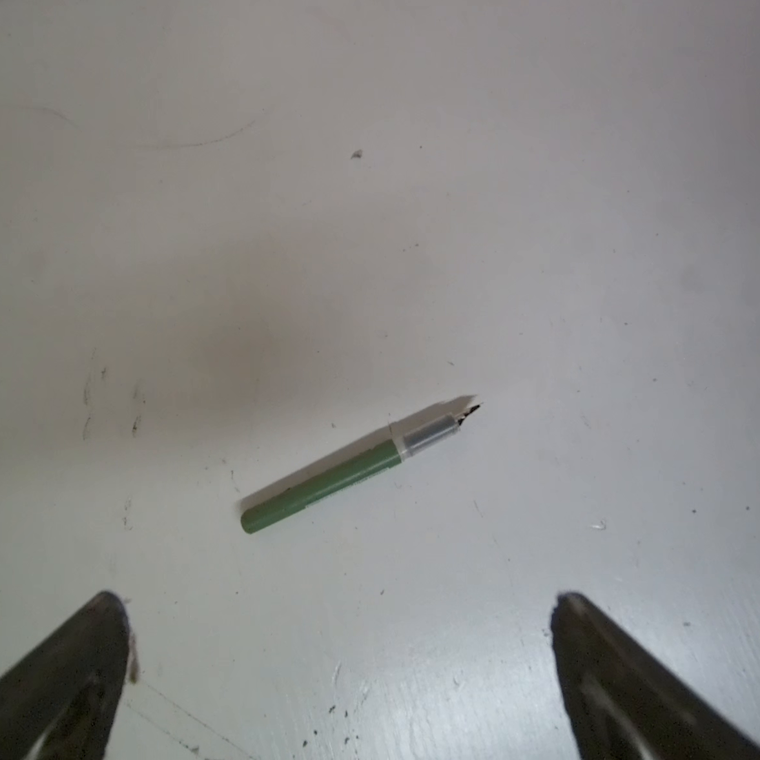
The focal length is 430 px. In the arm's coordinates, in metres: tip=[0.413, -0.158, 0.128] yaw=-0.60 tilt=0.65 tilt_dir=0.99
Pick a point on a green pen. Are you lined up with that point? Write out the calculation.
Green pen: at (327, 478)
Going straight down, the gripper lands at: (341, 534)
Error right in the image ≈ -0.006 m
Error up in the image ≈ 0.025 m
Image right, in the arm's axes = (cos(yaw), sin(yaw)) = (cos(-0.60), sin(-0.60)) = (0.825, -0.565)
Image up, in the arm's axes = (-sin(yaw), cos(yaw)) = (0.565, 0.825)
Move = error right × image right + error up × image up = -0.006 × (0.825, -0.565) + 0.025 × (0.565, 0.825) = (0.009, 0.024) m
Target = tip + move = (0.413, -0.158) + (0.009, 0.024) = (0.422, -0.134) m
Distance to move = √(0.009² + 0.024²) = 0.026 m
Lined up (within 0.02 m)? 0.026 ≥ 0.02, so no
